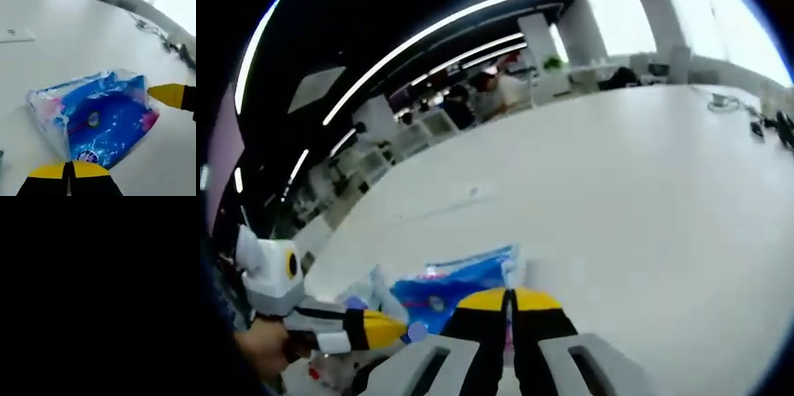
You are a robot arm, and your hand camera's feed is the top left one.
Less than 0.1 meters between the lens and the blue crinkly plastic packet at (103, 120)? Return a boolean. false
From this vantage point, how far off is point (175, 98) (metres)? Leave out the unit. 0.158
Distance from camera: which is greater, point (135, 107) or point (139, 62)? point (139, 62)
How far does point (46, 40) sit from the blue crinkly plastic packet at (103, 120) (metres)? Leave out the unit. 0.198
